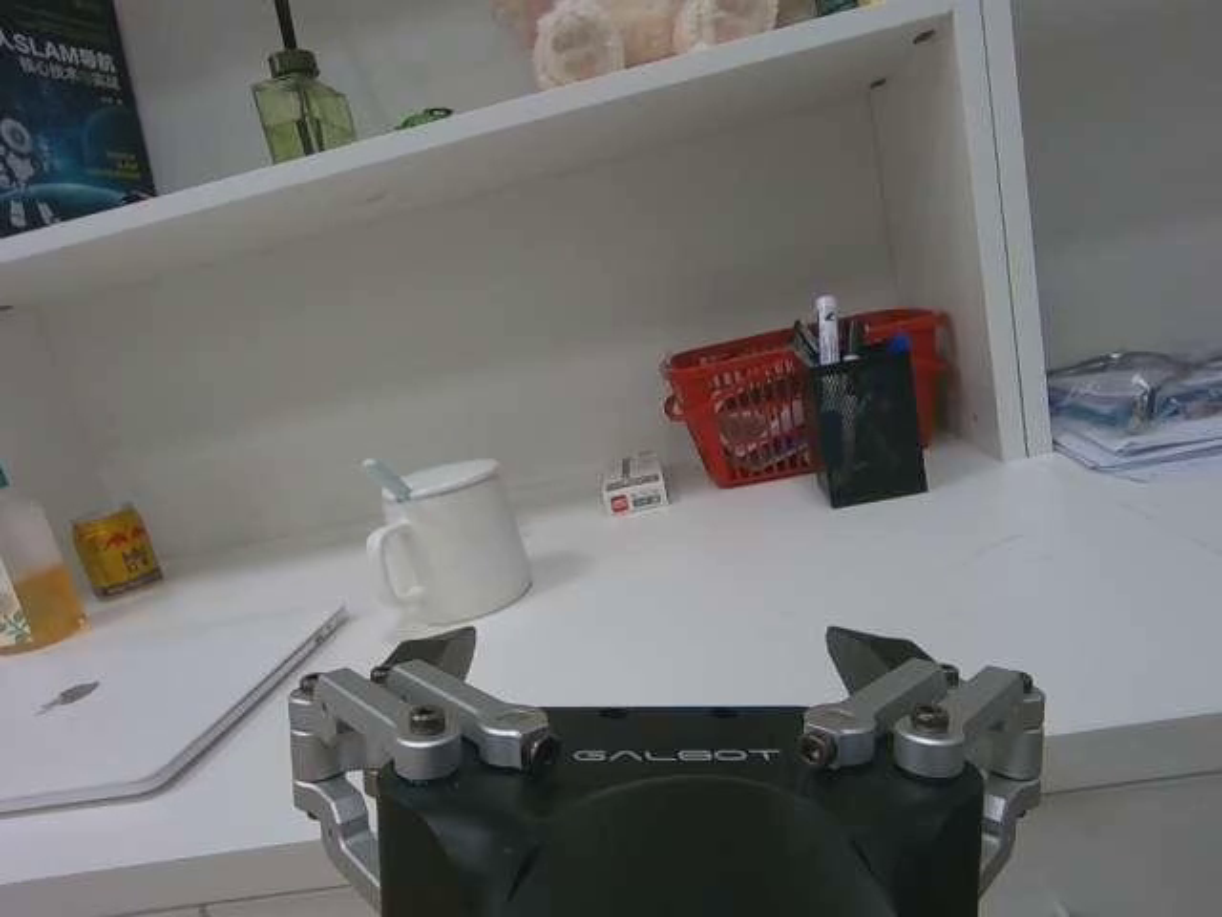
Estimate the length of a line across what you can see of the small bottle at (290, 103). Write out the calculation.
Physical span ≈ 7.3 cm
Endpoints: (258, 113), (337, 90)
Span in pixels = √((337 − 258)² + (113 − 90)²) = 82 px
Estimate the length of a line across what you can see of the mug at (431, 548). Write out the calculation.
Physical span ≈ 10.1 cm
Endpoints: (371, 566), (516, 524)
Span in pixels = √((516 − 371)² + (566 − 524)²) = 151 px
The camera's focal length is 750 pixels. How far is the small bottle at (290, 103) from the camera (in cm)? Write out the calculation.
Depth = focal length × physical span ÷ span in pixels = 750 × 7.3 ÷ 82 = 66.8 cm
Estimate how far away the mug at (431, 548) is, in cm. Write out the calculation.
Depth = focal length × physical span ÷ span in pixels = 750 × 10.1 ÷ 151 = 50.2 cm
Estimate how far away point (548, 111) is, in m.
0.550
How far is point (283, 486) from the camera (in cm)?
89.2
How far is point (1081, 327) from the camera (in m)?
0.783
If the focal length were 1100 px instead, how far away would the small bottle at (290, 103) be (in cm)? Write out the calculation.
Depth = focal length × physical span ÷ span in pixels = 1100 × 7.3 ÷ 82 = 97.9 cm
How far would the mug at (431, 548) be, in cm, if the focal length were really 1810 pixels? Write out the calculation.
Depth = focal length × physical span ÷ span in pixels = 1810 × 10.1 ÷ 151 = 121.1 cm
